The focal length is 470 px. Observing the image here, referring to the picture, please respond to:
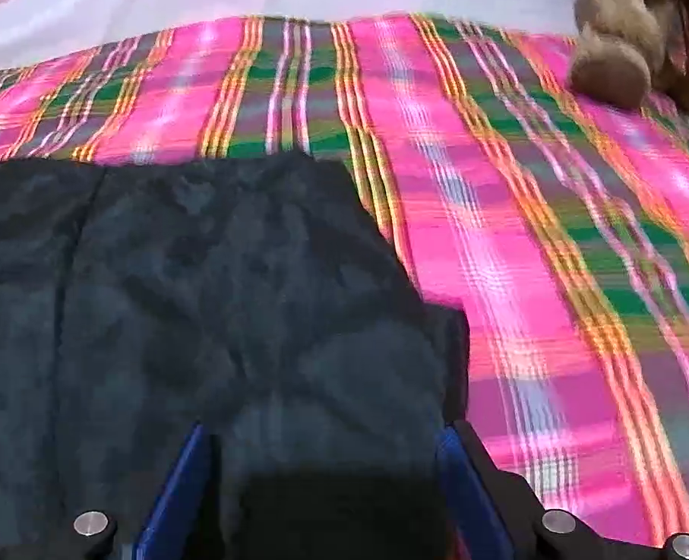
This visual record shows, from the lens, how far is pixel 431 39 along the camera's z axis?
60.5cm

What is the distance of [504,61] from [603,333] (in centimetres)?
46.1

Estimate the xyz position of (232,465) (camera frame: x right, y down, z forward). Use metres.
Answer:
(-0.031, 0.051, 0.120)

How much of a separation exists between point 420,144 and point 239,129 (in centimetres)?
17.4

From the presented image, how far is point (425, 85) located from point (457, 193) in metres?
0.232

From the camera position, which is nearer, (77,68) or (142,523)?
(142,523)

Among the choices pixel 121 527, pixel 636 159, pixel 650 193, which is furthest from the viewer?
pixel 636 159

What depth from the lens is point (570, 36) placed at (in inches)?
26.75

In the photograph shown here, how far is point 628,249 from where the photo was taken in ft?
1.007

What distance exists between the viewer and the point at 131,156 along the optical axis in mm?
406

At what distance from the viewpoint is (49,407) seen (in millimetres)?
126

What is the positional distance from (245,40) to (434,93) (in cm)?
30.5

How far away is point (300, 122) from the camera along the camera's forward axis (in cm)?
43.9

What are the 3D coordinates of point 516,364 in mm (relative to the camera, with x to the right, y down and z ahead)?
(93, 44, 238)

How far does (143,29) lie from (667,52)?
824mm

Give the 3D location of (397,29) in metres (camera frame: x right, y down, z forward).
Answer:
(0.083, -0.377, 0.628)

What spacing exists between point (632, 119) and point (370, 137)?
0.365 m

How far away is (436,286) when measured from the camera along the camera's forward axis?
0.279 meters

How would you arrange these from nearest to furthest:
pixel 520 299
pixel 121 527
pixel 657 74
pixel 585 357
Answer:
pixel 121 527 → pixel 585 357 → pixel 520 299 → pixel 657 74

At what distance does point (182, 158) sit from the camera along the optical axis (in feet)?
1.302

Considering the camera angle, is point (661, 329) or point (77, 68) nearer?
point (661, 329)

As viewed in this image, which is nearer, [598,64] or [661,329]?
[661,329]

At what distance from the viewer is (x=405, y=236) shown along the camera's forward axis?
0.311 m
